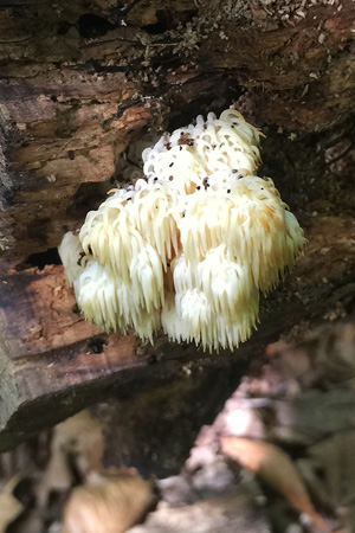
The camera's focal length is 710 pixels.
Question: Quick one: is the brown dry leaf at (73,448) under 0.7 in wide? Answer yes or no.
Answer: no

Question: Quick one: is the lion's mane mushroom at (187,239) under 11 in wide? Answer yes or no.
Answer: yes

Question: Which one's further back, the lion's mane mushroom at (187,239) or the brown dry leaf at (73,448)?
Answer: The brown dry leaf sits farther back.

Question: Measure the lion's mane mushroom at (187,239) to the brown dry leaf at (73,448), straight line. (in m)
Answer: About 0.266 m.

